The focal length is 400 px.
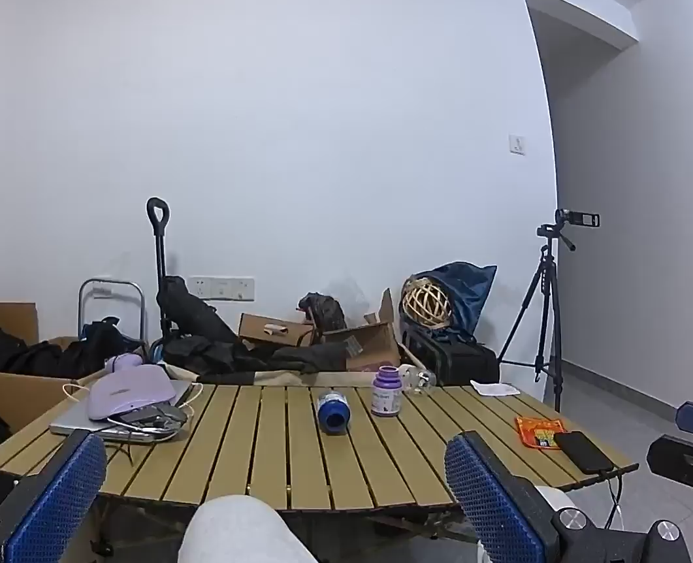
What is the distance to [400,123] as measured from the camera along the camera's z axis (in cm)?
160.6

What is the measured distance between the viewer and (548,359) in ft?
5.149

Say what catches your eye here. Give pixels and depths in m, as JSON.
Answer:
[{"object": "cup", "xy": [333, 410], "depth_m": 0.724}, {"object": "desk", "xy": [435, 462], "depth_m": 0.625}, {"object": "purple bottle", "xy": [386, 392], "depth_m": 0.821}]

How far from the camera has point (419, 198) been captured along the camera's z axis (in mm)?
1622

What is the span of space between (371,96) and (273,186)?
1.904 ft

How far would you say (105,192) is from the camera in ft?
4.551

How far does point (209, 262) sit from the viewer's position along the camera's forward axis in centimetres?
148.1

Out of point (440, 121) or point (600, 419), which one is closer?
point (440, 121)

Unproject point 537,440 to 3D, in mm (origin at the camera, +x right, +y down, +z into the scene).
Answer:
(397, 302, 700)

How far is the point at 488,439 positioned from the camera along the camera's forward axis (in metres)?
0.717

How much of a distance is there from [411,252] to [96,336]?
119.5 centimetres

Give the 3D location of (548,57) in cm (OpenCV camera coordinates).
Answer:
(181.7, -192.1, 274.5)

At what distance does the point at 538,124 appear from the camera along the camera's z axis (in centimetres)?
174.4

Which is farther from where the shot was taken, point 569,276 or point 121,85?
point 569,276

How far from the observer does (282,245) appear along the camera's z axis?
152.7 cm

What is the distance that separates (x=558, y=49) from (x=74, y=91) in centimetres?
342.9

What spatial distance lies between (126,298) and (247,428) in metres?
1.000

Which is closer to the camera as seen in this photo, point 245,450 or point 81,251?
point 245,450
